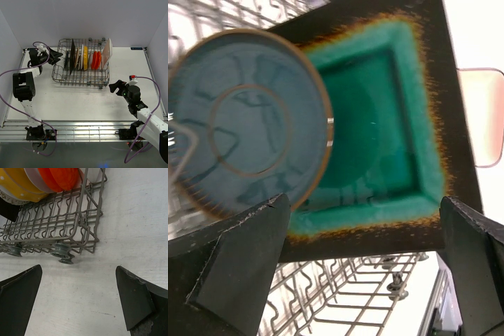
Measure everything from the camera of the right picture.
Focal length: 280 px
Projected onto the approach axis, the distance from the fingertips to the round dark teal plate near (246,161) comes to five centimetres.
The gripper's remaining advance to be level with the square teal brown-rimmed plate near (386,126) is nine centimetres.
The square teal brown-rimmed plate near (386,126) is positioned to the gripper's right.
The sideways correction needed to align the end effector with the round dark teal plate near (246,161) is nine centimetres left.
